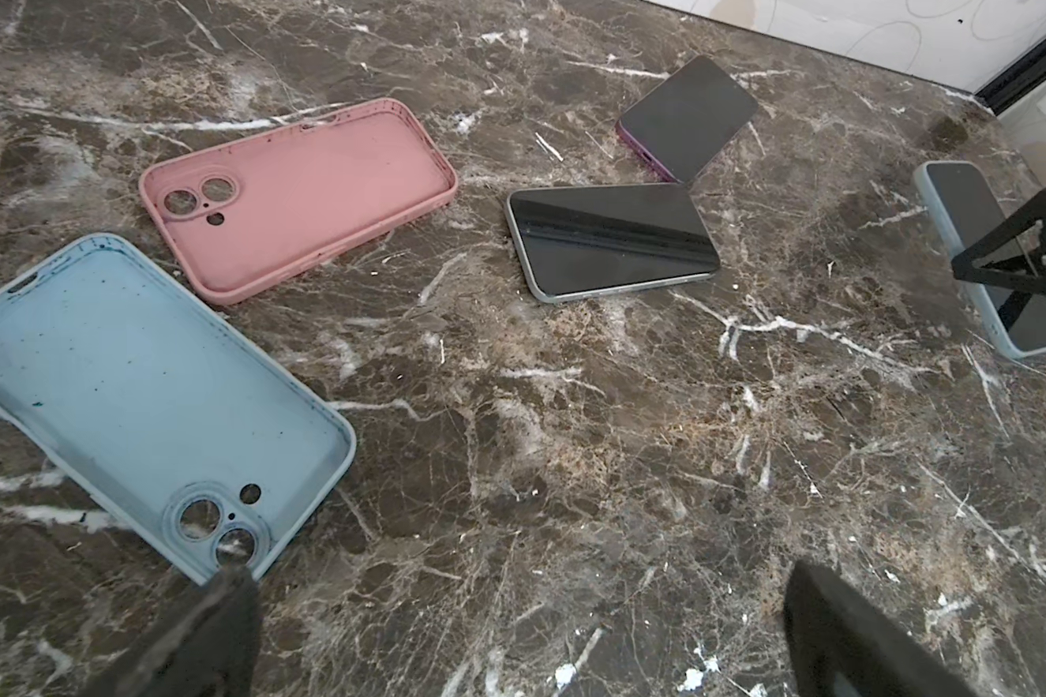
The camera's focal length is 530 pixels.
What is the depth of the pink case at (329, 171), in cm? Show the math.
True size ≈ 15.2 cm
Edge pixels: (169, 245), (423, 128)
Size in the image = √((423 - 169)² + (245 - 128)²) = 280 px
Depth = focal length × true size / size in the image = 530 × 15.2 / 280 = 28.8 cm
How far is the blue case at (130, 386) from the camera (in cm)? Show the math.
True size ≈ 15.3 cm
Edge pixels: (7, 286), (301, 525)
Size in the image = √((301 - 7)² + (525 - 286)²) = 379 px
Depth = focal length × true size / size in the image = 530 × 15.3 / 379 = 21.4 cm
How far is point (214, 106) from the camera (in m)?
0.294
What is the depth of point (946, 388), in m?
0.393
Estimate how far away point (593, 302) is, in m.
0.320
